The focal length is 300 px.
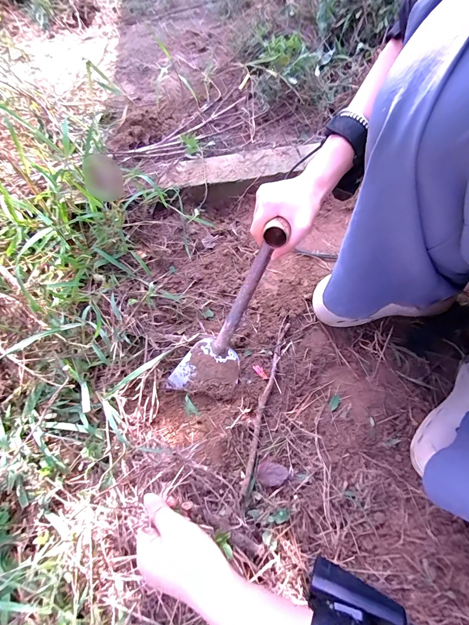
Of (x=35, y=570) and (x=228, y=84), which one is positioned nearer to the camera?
(x=35, y=570)

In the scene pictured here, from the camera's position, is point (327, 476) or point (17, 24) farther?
point (17, 24)

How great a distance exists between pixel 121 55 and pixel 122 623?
4.759 ft

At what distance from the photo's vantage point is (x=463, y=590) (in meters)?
0.36

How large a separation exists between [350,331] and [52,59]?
1384 mm

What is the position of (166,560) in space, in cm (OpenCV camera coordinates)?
(-5.9, 21.4, 26.1)

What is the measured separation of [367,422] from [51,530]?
46.2 cm

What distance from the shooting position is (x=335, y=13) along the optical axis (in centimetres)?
75.1

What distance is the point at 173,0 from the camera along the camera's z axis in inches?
48.21

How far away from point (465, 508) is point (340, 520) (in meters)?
0.15

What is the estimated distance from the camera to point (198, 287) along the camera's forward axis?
1.841ft

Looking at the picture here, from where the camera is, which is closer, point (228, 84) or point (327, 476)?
point (327, 476)

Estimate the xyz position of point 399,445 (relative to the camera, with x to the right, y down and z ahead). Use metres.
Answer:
(0.238, 0.192, 0.437)

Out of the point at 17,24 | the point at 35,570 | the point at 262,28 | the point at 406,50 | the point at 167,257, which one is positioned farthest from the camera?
the point at 17,24

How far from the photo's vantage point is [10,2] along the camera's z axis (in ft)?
3.94

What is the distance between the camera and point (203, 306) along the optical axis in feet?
1.81

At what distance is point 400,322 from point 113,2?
5.687 ft

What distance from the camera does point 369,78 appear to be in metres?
0.36

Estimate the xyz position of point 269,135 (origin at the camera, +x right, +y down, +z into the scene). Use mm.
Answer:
(87, -444, 756)

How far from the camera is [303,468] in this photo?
16.61 inches

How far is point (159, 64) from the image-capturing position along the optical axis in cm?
100.5

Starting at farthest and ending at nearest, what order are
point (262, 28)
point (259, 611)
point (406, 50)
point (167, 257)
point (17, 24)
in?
point (17, 24) > point (262, 28) > point (167, 257) > point (259, 611) > point (406, 50)

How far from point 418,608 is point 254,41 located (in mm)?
1204
